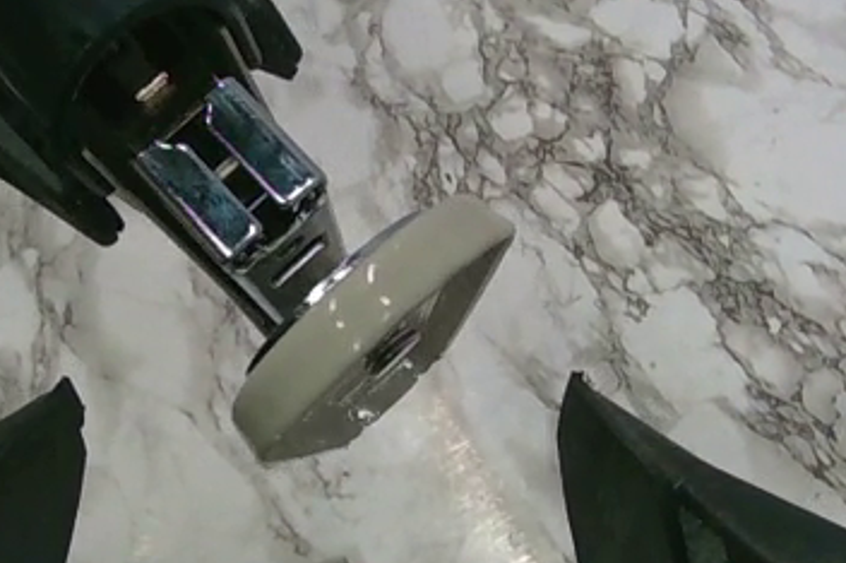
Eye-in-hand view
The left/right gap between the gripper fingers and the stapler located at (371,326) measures 0.7 cm to the right.
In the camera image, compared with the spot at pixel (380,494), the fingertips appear higher.
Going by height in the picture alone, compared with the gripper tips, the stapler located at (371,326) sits higher.
